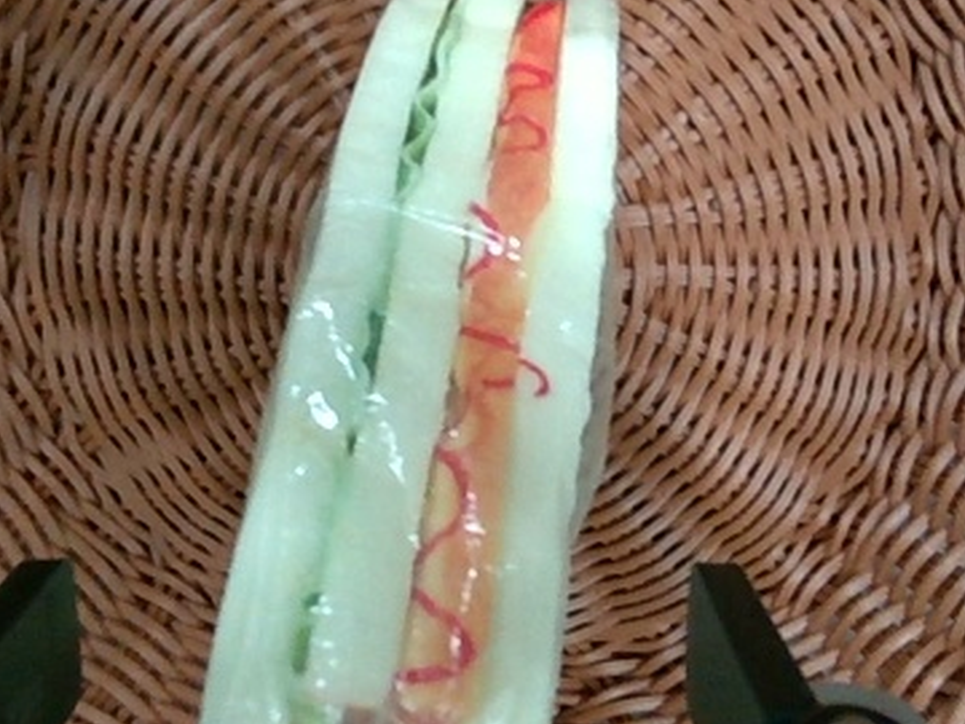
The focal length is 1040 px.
Find the basket. Give the pixel, then the depth in centimetres. -> <888, 285>, 24 centimeters
